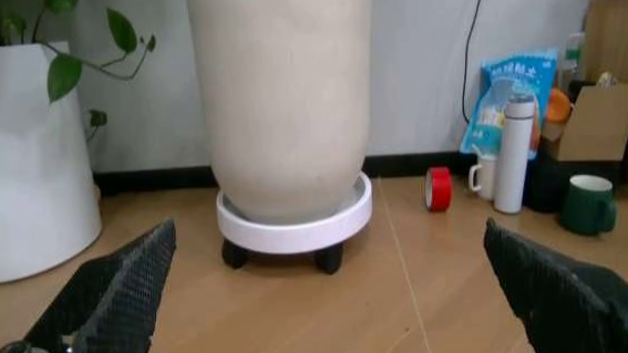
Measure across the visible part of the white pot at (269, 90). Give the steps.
Real size: about 34.7 cm
Edge pixels: (201, 90), (368, 90)
Size in pixels = 368 - 201 = 167 px
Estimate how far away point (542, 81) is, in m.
0.974
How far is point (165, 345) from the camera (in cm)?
67.0
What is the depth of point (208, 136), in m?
0.781
